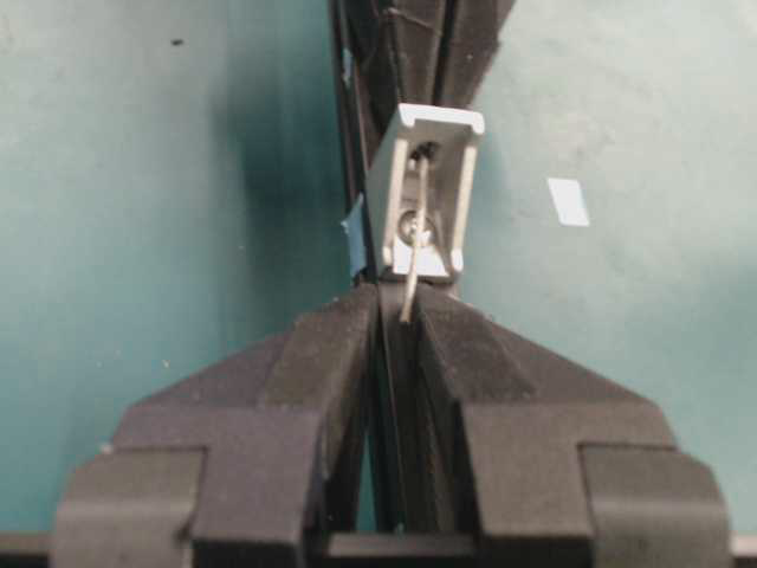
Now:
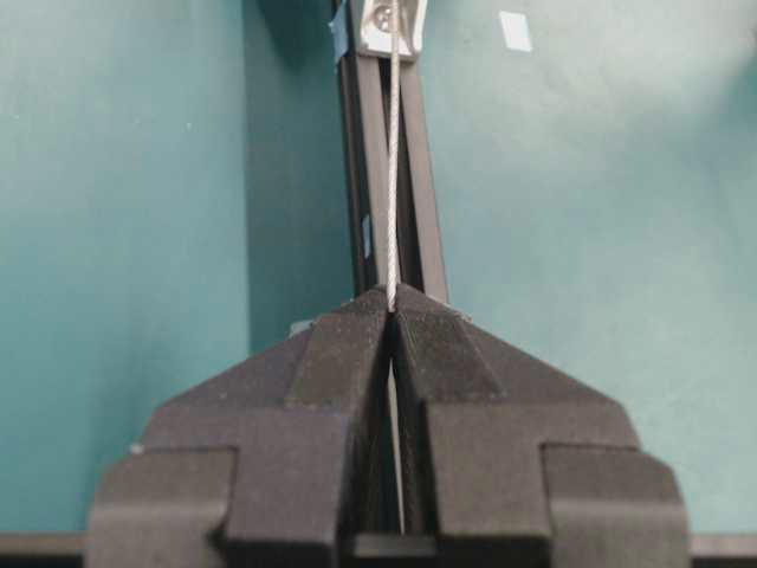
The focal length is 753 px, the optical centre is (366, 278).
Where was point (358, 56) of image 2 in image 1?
[381, 280]
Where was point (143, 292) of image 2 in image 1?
out of view
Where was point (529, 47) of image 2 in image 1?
[586, 221]
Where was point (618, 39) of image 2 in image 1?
[690, 203]
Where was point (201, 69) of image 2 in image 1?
[185, 281]
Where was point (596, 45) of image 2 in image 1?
[666, 212]
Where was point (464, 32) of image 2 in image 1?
[507, 208]
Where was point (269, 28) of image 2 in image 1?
[270, 222]
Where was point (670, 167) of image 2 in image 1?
out of view
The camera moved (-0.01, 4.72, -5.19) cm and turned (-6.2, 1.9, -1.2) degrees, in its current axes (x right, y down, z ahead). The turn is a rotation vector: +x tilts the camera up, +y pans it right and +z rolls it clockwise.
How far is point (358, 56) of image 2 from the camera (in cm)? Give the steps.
Match in image 1: (381, 280)
Lens distortion: small
Without the rotation = (381, 280) rotated by (6.2, -1.9, 1.2) degrees = (357, 198)
Shift in y = 198 - 56 = 142 px
Pixels from centre = 198 - 278 = -80 px
Depth = (focal length * move down - pixels from centre * move ahead) / shift = (753 * 4.72 - (-80) * (-5.19)) / 142 = (3554.16 - 415.2) / 142 = 3138.96 / 142 = 22.1 cm
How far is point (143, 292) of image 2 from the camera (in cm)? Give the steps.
Match in image 1: out of view, so can't triangulate
Depth ~ 21.2 cm
